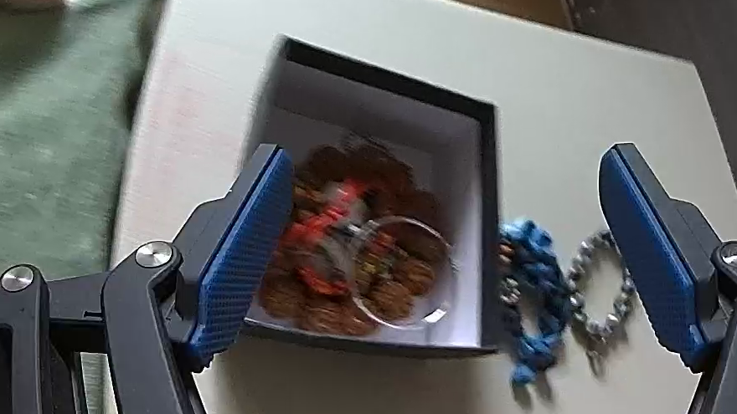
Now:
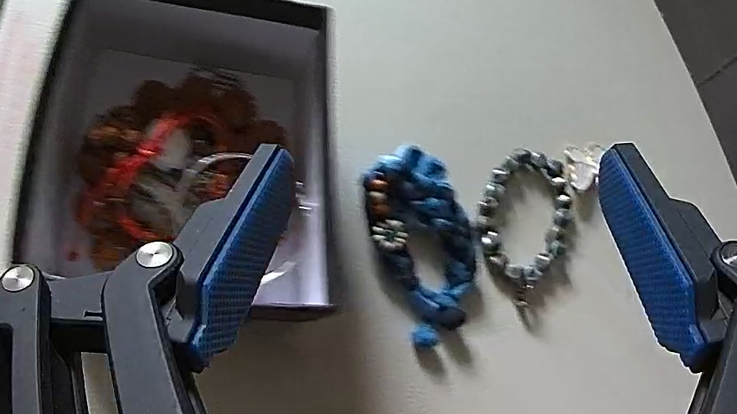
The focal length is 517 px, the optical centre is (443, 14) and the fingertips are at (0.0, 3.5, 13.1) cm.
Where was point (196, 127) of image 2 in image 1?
[371, 194]
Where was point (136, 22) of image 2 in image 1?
[315, 90]
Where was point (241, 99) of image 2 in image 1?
[401, 169]
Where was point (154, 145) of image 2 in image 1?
[341, 209]
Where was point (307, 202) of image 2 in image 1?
[457, 262]
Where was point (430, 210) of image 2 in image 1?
[540, 273]
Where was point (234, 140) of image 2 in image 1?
[398, 206]
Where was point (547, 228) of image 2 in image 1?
[616, 294]
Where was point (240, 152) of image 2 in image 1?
[403, 216]
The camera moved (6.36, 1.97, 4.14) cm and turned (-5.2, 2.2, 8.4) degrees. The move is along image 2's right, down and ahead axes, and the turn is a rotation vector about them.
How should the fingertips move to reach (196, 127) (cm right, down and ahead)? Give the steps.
In image 1: (371, 194)
Lens distortion: too large to triangulate
Depth by eye ≈ 18.0 cm
Right of the camera ≈ -9.6 cm
Down from the camera ≈ 4.4 cm
Offset = (right, down, depth) - fingertips = (-9.6, 4.4, 18.0) - (0.0, 3.5, 13.1) = (-9.6, 0.9, 4.9) cm
Is that point where the fingertips would close? no
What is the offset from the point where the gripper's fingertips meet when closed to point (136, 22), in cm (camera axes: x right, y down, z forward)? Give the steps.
In image 1: (315, 90)
Lens distortion: too large to triangulate
Depth by eye ≈ 18.5 cm
Right of the camera ≈ -12.6 cm
Down from the camera ≈ 0.3 cm
Offset = (right, down, depth) - fingertips = (-12.6, 0.3, 18.5) - (0.0, 3.5, 13.1) = (-12.6, -3.2, 5.4) cm
Is that point where the fingertips would close? no
